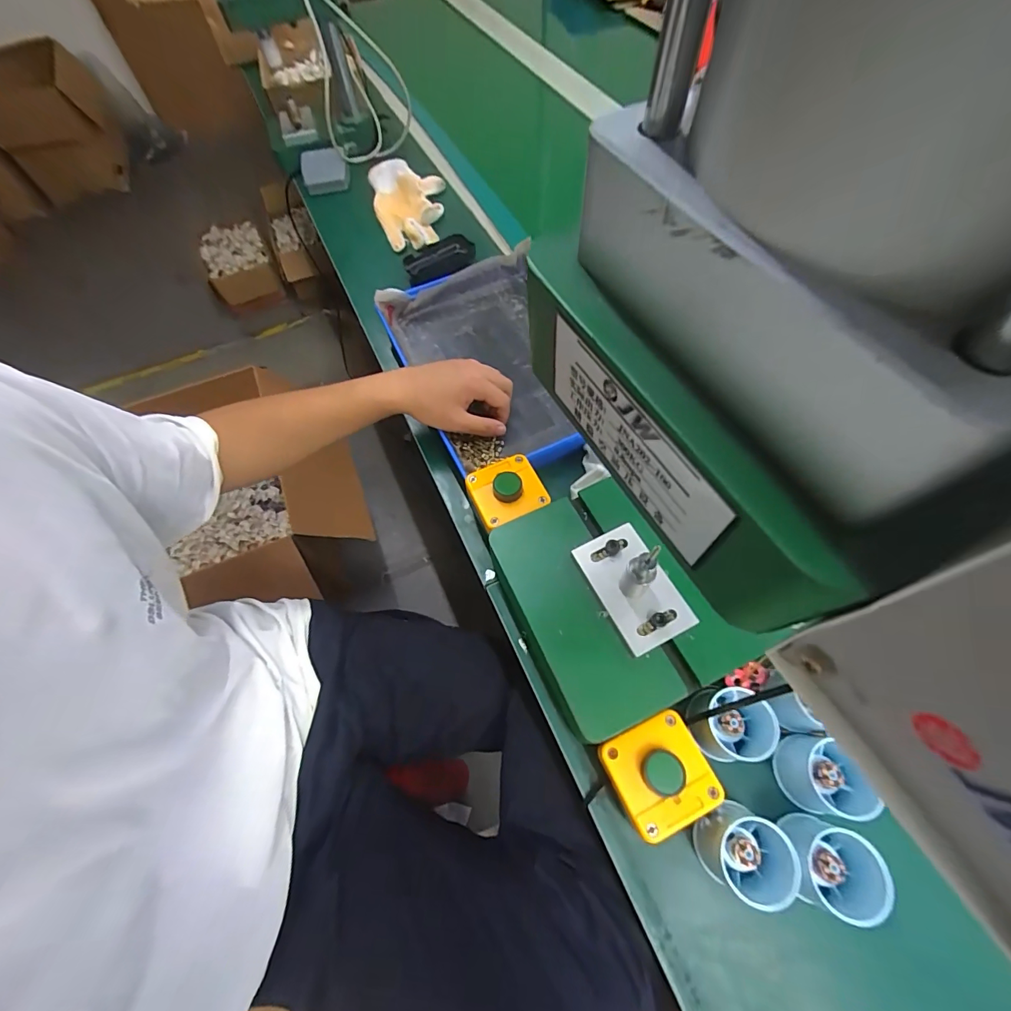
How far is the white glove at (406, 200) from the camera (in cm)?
73.4
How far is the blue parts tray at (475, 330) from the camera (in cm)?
56.5
